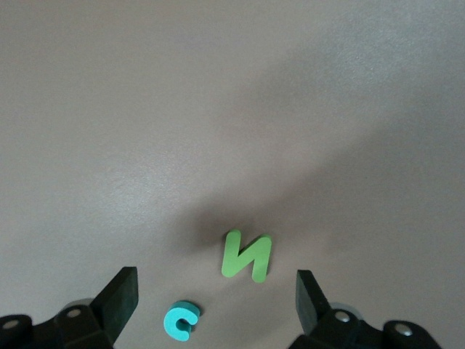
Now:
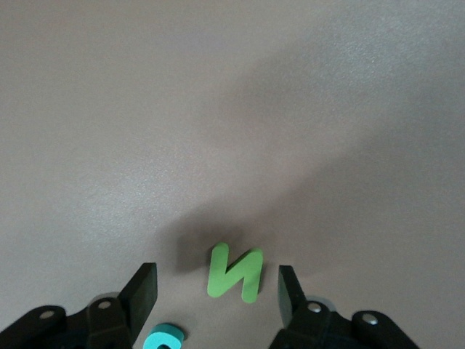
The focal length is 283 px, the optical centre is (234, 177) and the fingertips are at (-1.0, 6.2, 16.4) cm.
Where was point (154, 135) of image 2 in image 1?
[175, 133]
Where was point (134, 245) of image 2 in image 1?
[156, 230]
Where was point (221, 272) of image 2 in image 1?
[234, 255]
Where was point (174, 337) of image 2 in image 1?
[192, 312]
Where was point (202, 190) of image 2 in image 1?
[218, 182]
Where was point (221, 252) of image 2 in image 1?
[235, 238]
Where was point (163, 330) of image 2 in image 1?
[181, 306]
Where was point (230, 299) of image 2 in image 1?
[242, 279]
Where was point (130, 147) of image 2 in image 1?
[154, 144]
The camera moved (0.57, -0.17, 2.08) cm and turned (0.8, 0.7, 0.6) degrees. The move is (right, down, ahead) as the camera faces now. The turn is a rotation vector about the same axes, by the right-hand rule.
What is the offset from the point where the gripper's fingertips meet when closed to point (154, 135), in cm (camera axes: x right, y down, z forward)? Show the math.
In image 1: (175, 133)
Lens distortion: small
With the camera's turn undone = (175, 133) rotated by (-0.8, -0.7, -0.6) degrees = (171, 138)
Parallax in x = 171 - 154 = 17 px
Pixels from centre = 171 - 234 = -63 px
Depth = (focal length * move right - pixels from centre * move ahead) / parallax = (283 * 0.57 - (-63) * 2.08) / 17 = (161.31 - (-131.04)) / 17 = 292.35 / 17 = 17.2 cm
Right of the camera = (x - centre x) * depth / focal length = (154 - 234) * 17.2 / 283 = -4.9 cm
Down from the camera = (y - centre y) * depth / focal length = (135 - 177) * 17.2 / 283 = -2.6 cm
From the fingertips = (right, down, depth) - fingertips = (-4.9, -2.6, 17.2) - (-1.0, 6.2, 16.4) = (-3.9, -8.8, 0.8) cm
Is that point where the fingertips would close? no
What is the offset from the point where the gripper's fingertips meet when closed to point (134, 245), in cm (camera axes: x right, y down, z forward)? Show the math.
In image 1: (156, 230)
Lens distortion: small
With the camera's turn undone = (156, 230) rotated by (-0.8, -0.7, -0.6) degrees = (153, 235)
Parallax in x = 153 - 134 = 19 px
Pixels from centre = 153 - 234 = -81 px
Depth = (focal length * move right - pixels from centre * move ahead) / parallax = (283 * 0.57 - (-81) * 2.08) / 19 = (161.31 - (-168.48)) / 19 = 329.79 / 19 = 17.4 cm
Right of the camera = (x - centre x) * depth / focal length = (134 - 234) * 17.4 / 283 = -6.1 cm
Down from the camera = (y - centre y) * depth / focal length = (245 - 177) * 17.4 / 283 = 4.2 cm
From the fingertips = (right, down, depth) - fingertips = (-6.1, 4.2, 17.4) - (-1.0, 6.2, 16.4) = (-5.1, -2.0, 1.0) cm
Is that point where the fingertips would close? no
